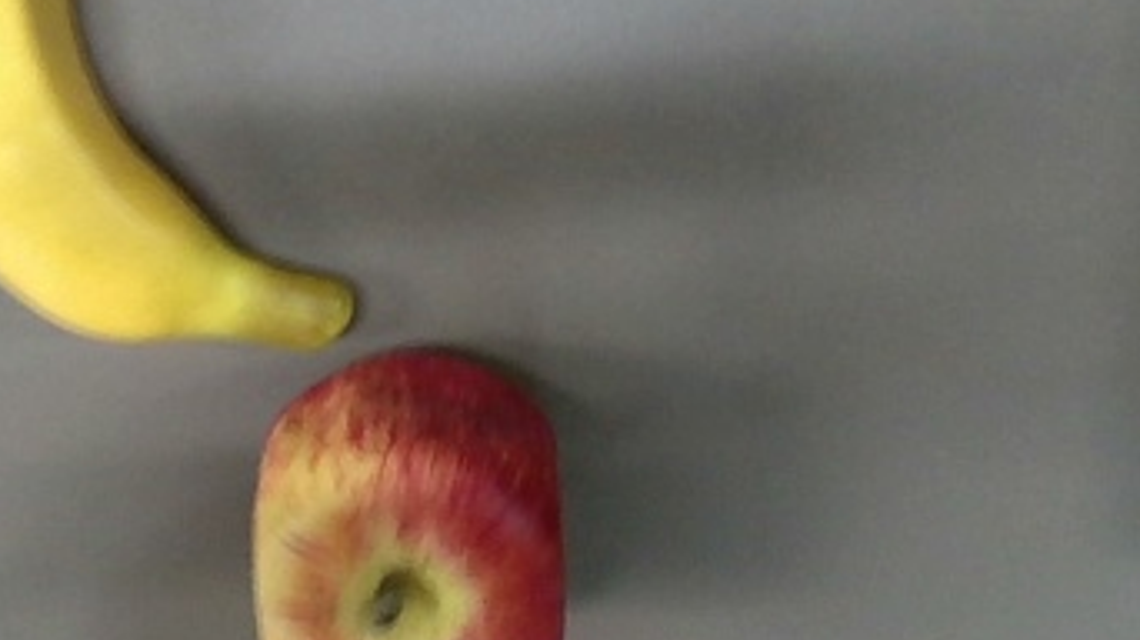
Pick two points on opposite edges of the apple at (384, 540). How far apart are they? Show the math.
Physical size ≈ 5.9 cm
Edge pixels: (255, 540), (561, 540)
Size in pixels = 561 − 255 = 306 px
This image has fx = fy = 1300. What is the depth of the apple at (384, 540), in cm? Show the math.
Distance = focal length × physical size / size in pixels = 1300 × 5.9 / 306 = 25.1 cm
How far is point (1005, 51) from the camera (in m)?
0.271
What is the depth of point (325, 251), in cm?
28.9
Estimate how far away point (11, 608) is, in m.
0.321
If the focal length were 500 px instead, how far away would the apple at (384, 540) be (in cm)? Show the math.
Distance = focal length × physical size / size in pixels = 500 × 5.9 / 306 = 9.6 cm
